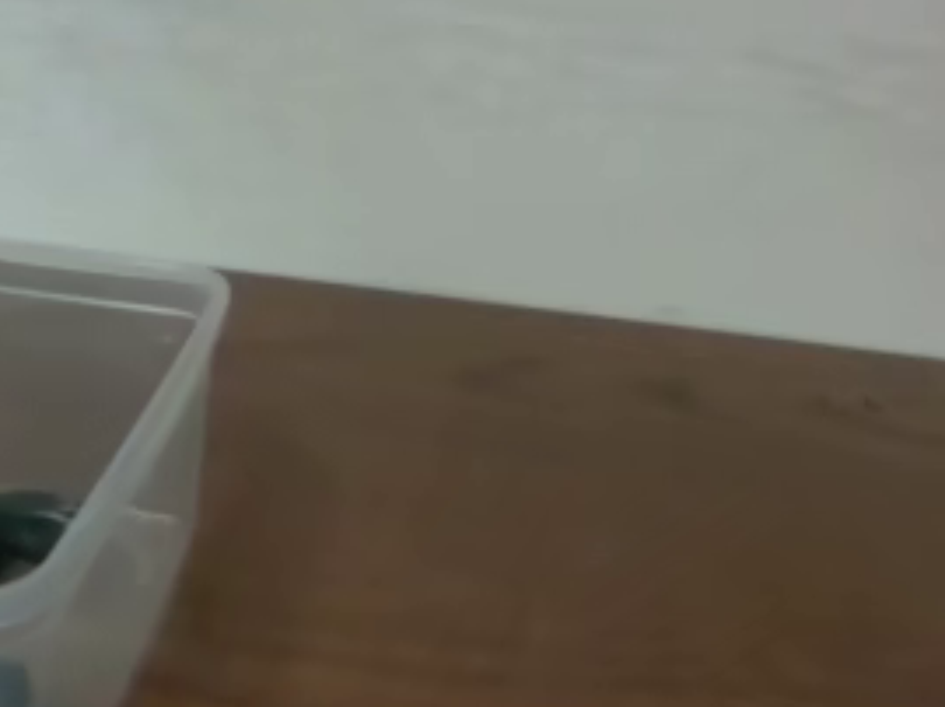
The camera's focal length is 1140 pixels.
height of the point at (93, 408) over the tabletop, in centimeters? It's 4.5 cm up.
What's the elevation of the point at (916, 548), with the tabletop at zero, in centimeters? It's 0.0 cm up.
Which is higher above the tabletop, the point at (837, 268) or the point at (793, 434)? The point at (837, 268) is higher.
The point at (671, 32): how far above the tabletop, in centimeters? It's 15.0 cm up.
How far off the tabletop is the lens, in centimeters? It's 24.9 cm up.
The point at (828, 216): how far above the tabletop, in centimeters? Its height is 6.9 cm.
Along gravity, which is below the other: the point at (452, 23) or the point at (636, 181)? The point at (636, 181) is lower.
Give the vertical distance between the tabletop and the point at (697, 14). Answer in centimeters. It's 15.9 cm up.
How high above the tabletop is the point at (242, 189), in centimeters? Its height is 4.5 cm.
